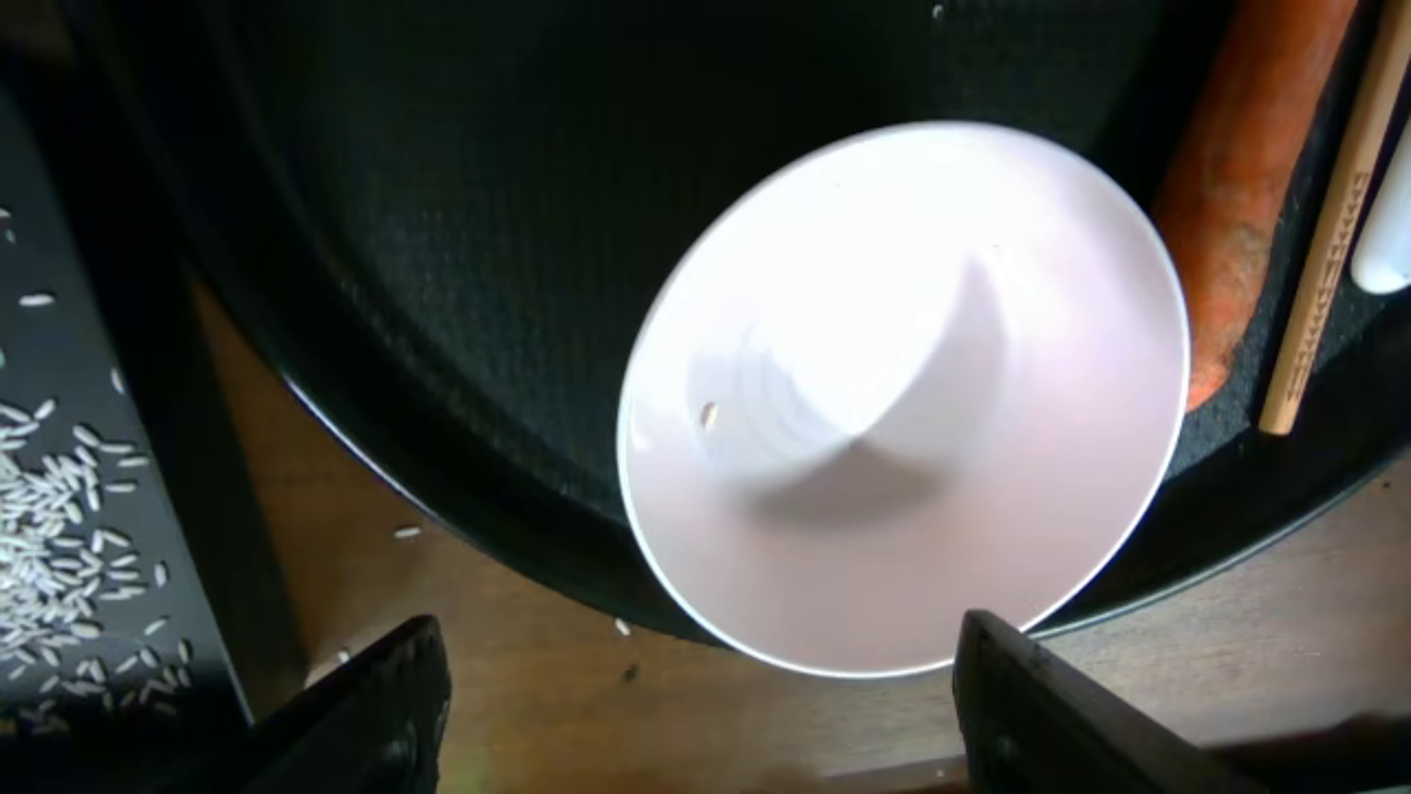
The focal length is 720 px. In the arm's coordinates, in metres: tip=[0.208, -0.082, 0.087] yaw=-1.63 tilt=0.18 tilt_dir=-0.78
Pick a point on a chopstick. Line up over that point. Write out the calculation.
Chopstick: at (1379, 87)
Going straight down, the gripper lands at: (669, 464)
Offset right in the picture ~ 0.179 m
Offset up in the picture ~ 0.081 m
Picture right, in the arm's axes = (cos(yaw), sin(yaw)) = (cos(-1.63), sin(-1.63)) = (-0.059, -0.998)
Picture up, in the arm's axes = (-sin(yaw), cos(yaw)) = (0.998, -0.059)
Move = offset right * picture right + offset up * picture up = 0.179 * (-0.059, -0.998) + 0.081 * (0.998, -0.059) = (0.070, -0.183) m
Target = tip + move = (0.208, -0.082) + (0.070, -0.183) = (0.278, -0.265) m
Length of the move = sqrt(0.070**2 + (-0.183)**2) = 0.196 m
Lined up to begin with (within 0.02 m)? 0.196 >= 0.02, so no
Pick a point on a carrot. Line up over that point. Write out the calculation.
Carrot: at (1218, 206)
Going straight down, the gripper lands at: (669, 464)
Offset right in the picture ~ 0.128 m
Offset up in the picture ~ 0.054 m
Picture right, in the arm's axes = (cos(yaw), sin(yaw)) = (cos(-1.63), sin(-1.63)) = (-0.059, -0.998)
Picture up, in the arm's axes = (-sin(yaw), cos(yaw)) = (0.998, -0.059)
Move = offset right * picture right + offset up * picture up = 0.128 * (-0.059, -0.998) + 0.054 * (0.998, -0.059) = (0.046, -0.131) m
Target = tip + move = (0.208, -0.082) + (0.046, -0.131) = (0.254, -0.213) m
Length of the move = sqrt(0.046**2 + (-0.131)**2) = 0.139 m
Lined up to begin with (within 0.02 m)? 0.139 >= 0.02, so no
